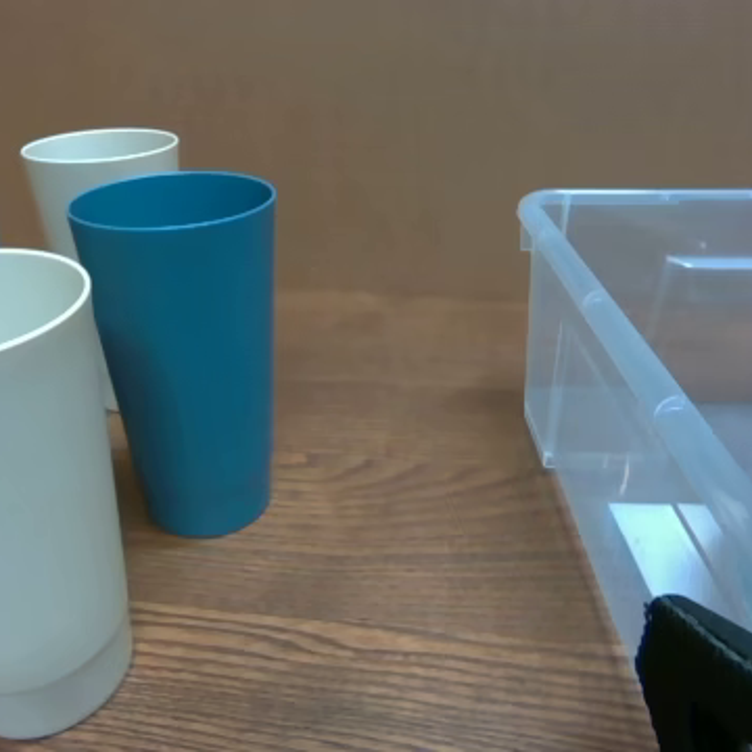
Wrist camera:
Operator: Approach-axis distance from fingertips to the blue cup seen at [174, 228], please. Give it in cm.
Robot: 18.3 cm
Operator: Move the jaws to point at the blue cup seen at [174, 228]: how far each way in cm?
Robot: Left by 5.2 cm, up by 1.0 cm
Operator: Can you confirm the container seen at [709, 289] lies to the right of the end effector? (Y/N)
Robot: Y
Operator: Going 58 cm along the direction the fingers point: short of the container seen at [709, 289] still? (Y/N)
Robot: N
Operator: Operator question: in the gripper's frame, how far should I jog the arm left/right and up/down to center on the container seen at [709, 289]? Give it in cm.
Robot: Right by 22.8 cm, down by 5.3 cm
